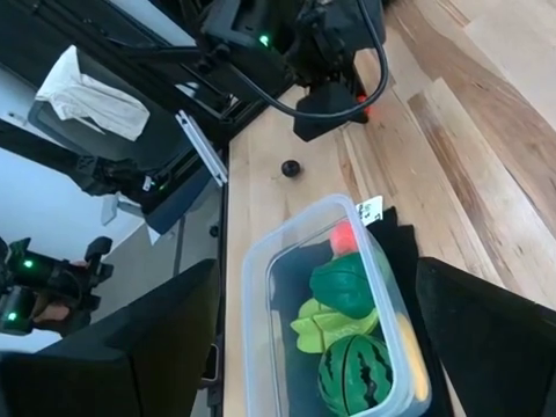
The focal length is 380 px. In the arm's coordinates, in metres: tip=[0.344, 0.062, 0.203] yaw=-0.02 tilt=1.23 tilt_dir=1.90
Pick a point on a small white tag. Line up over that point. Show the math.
Small white tag: at (368, 207)
Going straight down, the gripper lands at: (546, 410)
Offset right in the image ≈ -0.083 m
Offset up in the image ≈ 0.200 m
Image right, in the arm's axes = (cos(yaw), sin(yaw)) = (cos(-0.02), sin(-0.02)) = (1.000, -0.020)
Image up, in the arm's axes = (-sin(yaw), cos(yaw)) = (0.020, 1.000)
Move = offset right × image right + offset up × image up = -0.083 × (1.000, -0.020) + 0.200 × (0.020, 1.000) = (-0.079, 0.202) m
Goal = tip + move = (0.344, 0.062) + (-0.079, 0.202) = (0.265, 0.264) m
Length of the move = √((-0.079)² + 0.202²) = 0.217 m
Lined up already (within 0.02 m)? 0.217 ≥ 0.02, so no
